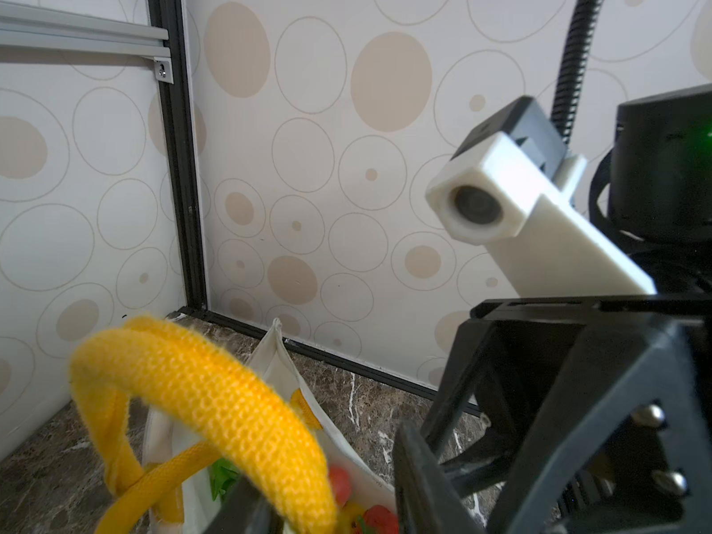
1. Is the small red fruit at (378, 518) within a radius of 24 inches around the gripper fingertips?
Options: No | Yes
Yes
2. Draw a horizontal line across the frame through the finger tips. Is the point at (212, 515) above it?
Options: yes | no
no
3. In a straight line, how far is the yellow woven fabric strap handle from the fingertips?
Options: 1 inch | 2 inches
2 inches
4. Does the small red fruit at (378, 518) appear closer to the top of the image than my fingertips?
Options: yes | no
no
